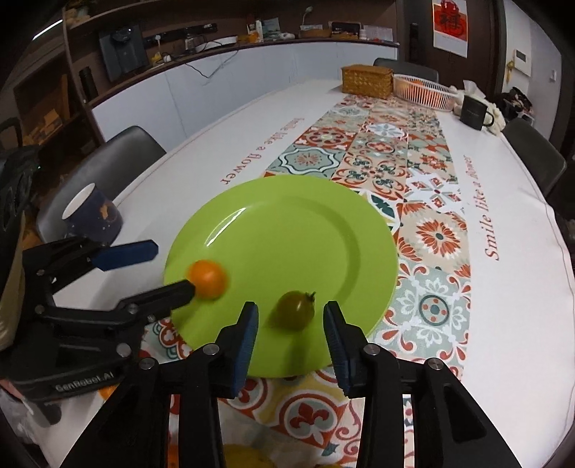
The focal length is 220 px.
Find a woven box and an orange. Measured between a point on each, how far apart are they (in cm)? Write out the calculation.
Woven box: at (366, 80), depth ≈ 52.8 cm
Orange: at (206, 275), depth ≈ 17.0 cm
Difference in the image plane ≈ 63.6 cm
Depth difference = 52.8 − 17.0 = 35.8 cm
Total distance = √(difference in the image plane² + depth difference²) = √(63.6² + 35.8²) = 73.0 cm
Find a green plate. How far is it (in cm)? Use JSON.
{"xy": [280, 234], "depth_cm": 22.5}
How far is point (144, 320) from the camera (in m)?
0.096
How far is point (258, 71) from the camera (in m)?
1.148
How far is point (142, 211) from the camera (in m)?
0.300
